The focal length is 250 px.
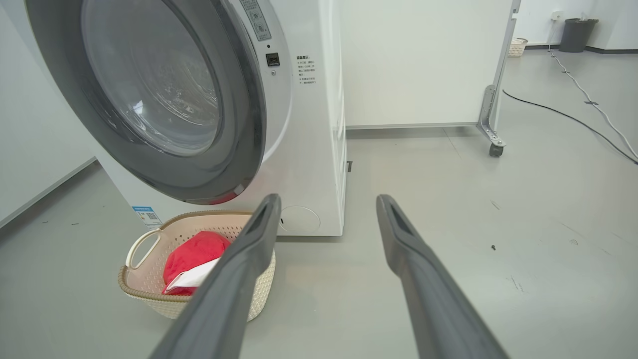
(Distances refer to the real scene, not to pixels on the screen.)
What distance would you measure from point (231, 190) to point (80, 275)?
0.564 metres

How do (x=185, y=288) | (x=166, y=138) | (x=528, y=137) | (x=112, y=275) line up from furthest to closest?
1. (x=528, y=137)
2. (x=112, y=275)
3. (x=166, y=138)
4. (x=185, y=288)

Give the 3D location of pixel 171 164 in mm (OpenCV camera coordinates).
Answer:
(-294, -29, 495)

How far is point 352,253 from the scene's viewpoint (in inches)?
23.60

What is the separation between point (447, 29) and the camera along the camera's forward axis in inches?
31.17

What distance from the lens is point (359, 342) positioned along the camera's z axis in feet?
1.432

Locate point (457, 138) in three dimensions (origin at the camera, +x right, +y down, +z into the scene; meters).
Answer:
(0.581, -0.168, 1.020)

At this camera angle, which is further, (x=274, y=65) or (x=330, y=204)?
(x=330, y=204)

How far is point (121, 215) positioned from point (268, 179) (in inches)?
26.55

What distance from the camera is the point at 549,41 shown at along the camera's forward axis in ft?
7.140

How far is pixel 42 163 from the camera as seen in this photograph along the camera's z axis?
2.932 ft

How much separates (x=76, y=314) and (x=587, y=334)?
103.6 cm

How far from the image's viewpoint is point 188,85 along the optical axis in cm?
47.1

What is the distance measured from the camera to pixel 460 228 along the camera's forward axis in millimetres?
630

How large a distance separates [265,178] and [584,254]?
72.6cm

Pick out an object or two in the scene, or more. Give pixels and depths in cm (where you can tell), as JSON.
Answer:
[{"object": "dark bin", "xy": [577, 35], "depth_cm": 197.1}, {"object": "cable", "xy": [573, 117]}]

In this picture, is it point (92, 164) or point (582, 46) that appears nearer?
point (92, 164)

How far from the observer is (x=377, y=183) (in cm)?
82.9
